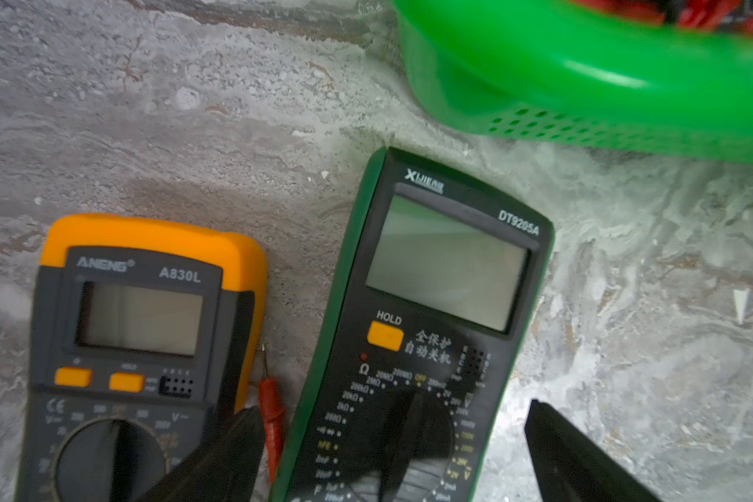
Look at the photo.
The side-to-side move that centers the gripper on the red probe at (271, 409) is 5.3 cm left.
Measured from the fingertips in the gripper frame, the yellow meter at (139, 313) lies 9.0 cm left, 2.7 cm up and 1.8 cm forward.
The along-axis distance from the fingertips to the red probe at (271, 409) works out to 1.9 cm.
